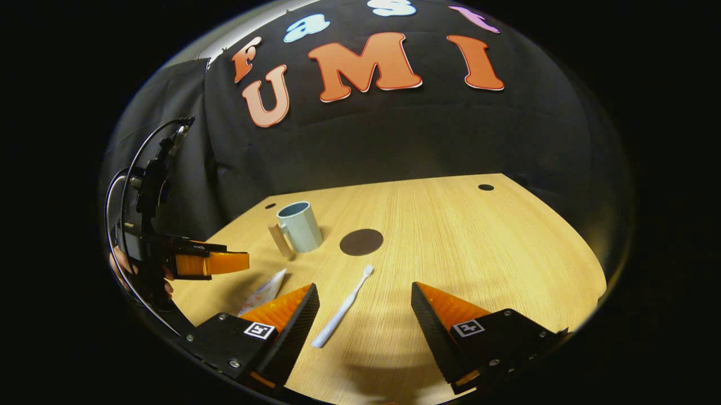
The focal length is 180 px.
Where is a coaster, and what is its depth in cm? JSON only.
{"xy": [360, 241], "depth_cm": 34.6}
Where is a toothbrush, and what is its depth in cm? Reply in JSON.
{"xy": [343, 309], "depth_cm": 19.8}
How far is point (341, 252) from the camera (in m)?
0.327
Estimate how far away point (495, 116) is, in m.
0.393
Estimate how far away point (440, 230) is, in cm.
32.0
